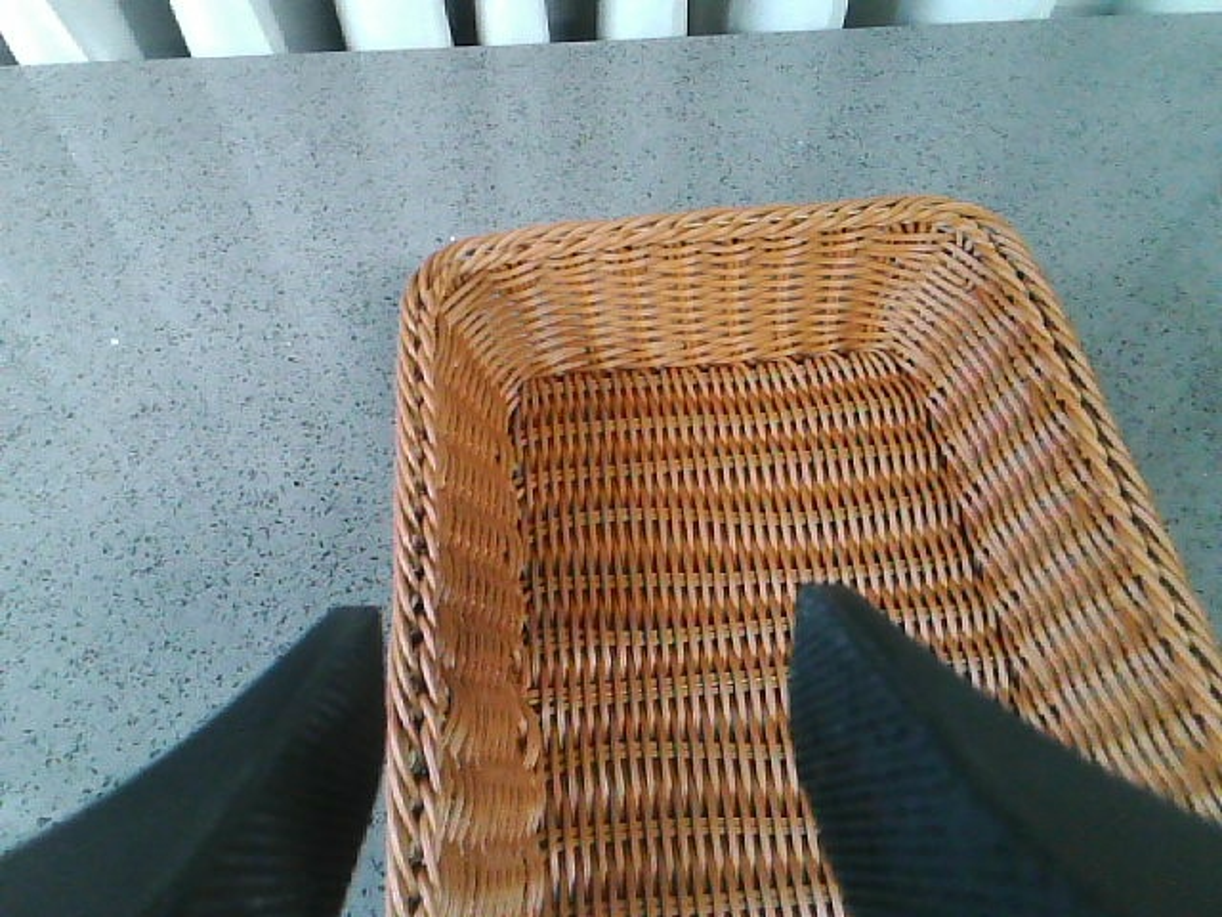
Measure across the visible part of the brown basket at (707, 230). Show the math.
True size: about 25.1 cm
Opposite edges: (394, 556), (1177, 556)
Size in the image = 1177 - 394 = 783 px
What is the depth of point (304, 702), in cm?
9.0
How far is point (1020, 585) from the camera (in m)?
0.339
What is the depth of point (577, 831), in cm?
30.6
